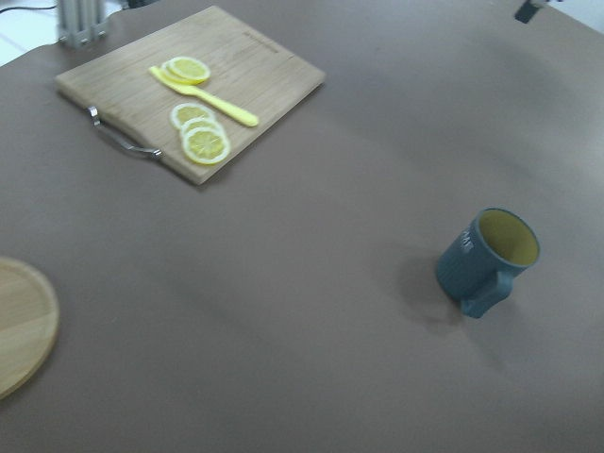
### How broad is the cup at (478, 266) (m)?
0.078 metres

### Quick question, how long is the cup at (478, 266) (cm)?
12.2 centimetres

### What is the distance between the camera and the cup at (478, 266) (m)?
0.490 metres

